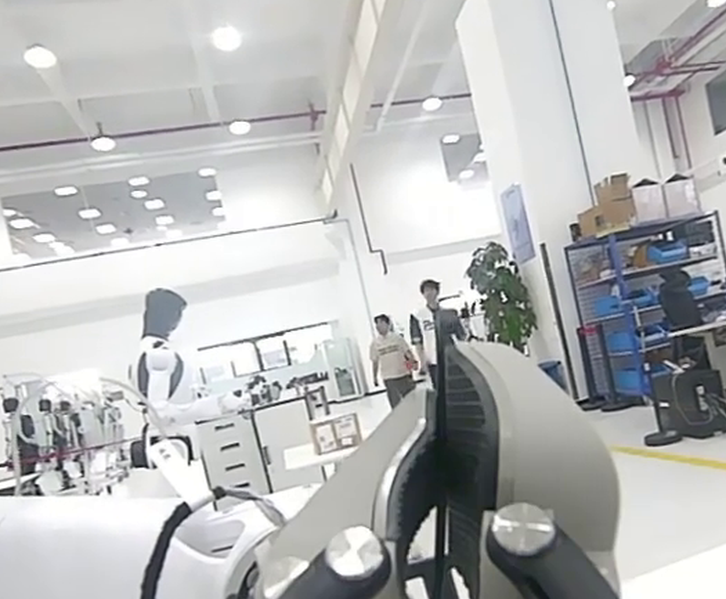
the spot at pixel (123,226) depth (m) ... 7.49
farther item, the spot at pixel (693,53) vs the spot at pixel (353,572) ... spot at pixel (693,53)
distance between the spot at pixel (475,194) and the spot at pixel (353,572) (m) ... 7.11
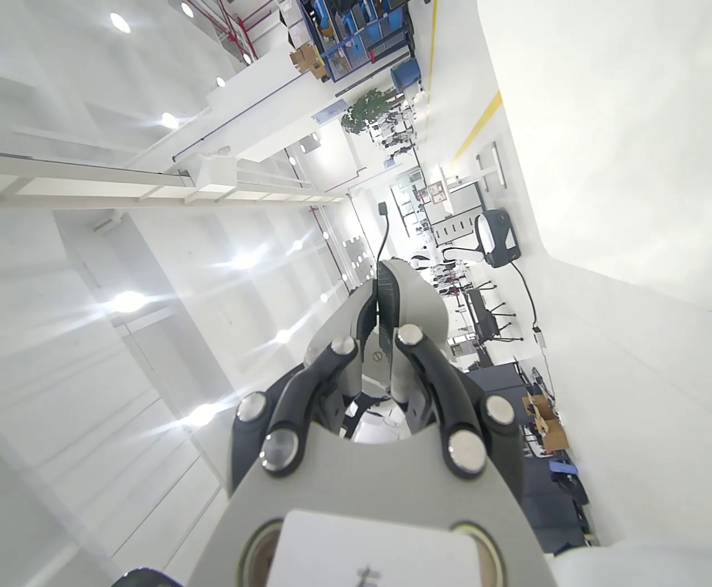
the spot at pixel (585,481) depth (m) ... 3.46
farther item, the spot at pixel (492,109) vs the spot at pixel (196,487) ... spot at pixel (196,487)
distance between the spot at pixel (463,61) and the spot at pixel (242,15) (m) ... 6.33
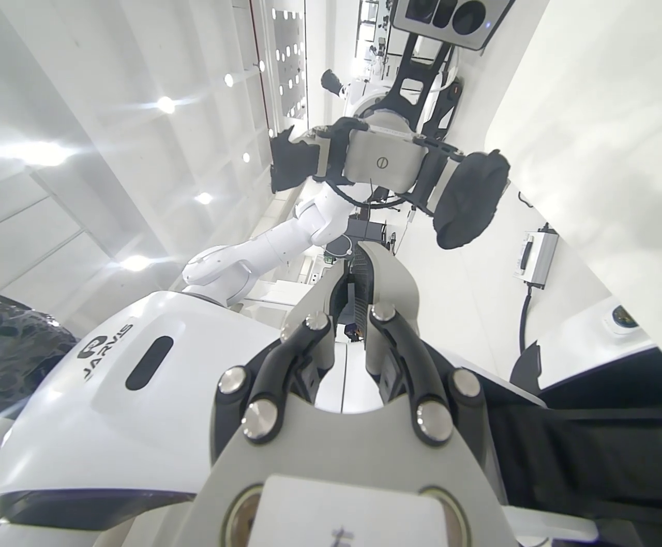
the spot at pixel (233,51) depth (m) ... 5.26
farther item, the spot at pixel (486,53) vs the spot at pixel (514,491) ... spot at pixel (486,53)
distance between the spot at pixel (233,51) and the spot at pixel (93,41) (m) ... 2.76
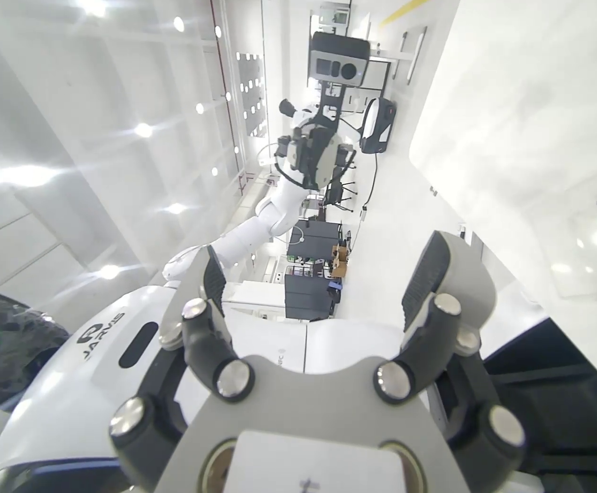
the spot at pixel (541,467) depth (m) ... 0.41
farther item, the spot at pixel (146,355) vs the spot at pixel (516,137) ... spot at pixel (146,355)
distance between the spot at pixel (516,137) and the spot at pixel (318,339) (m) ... 0.42
